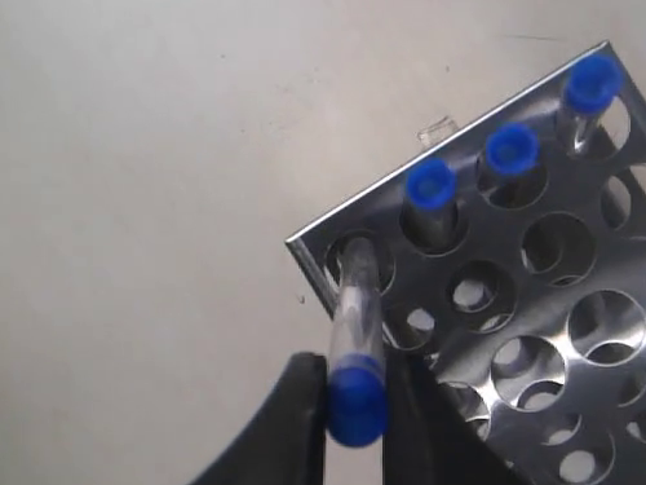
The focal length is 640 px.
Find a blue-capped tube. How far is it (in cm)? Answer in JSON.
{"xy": [592, 87], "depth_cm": 14.8}
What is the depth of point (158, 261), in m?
0.278
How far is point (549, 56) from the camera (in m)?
0.268
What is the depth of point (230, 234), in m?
0.275
